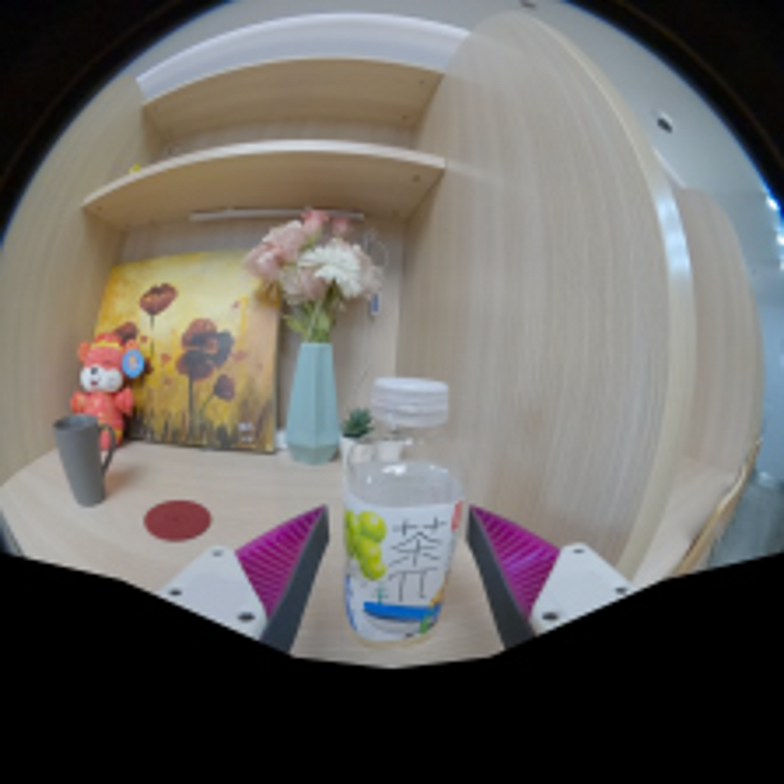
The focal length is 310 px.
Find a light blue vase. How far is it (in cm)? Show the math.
Position in the image: (313, 425)
Edges: (313, 344), (313, 463)
Apparent size = 463 - 344 = 119 px
True size ≈ 19.5 cm
Distance = focal length * true size / apparent size = 310 * 19.5 / 119 = 50.8 cm
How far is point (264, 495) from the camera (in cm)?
36.7
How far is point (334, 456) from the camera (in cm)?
54.5
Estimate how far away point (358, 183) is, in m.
0.45
